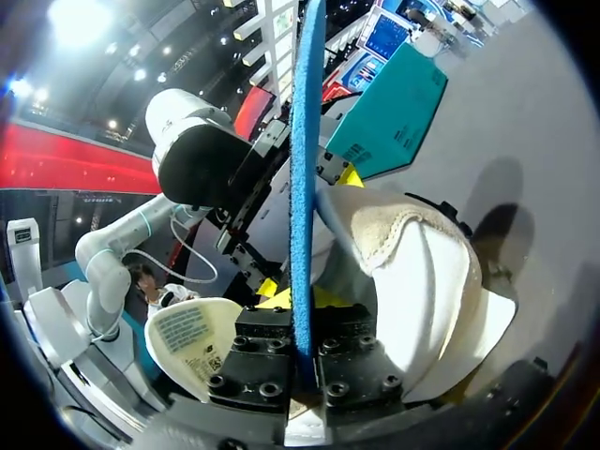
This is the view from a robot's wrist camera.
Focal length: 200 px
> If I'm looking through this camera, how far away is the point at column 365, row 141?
Somewhere near 34.4 cm.
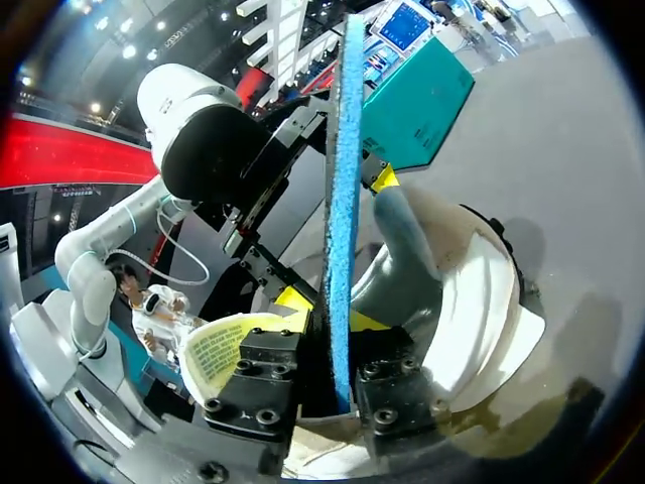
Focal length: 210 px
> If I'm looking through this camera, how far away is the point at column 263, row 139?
Somewhere near 14.0 cm.
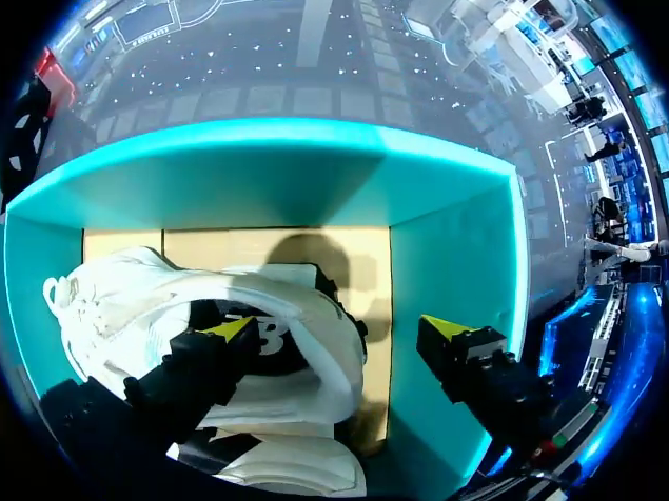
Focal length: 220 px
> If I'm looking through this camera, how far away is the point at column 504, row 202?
Somewhere near 7.8 cm.
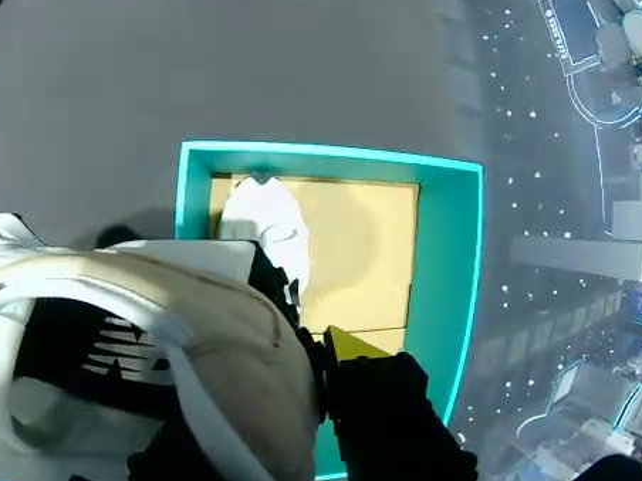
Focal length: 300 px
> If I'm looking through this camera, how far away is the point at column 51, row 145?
Somewhere near 29.5 cm.
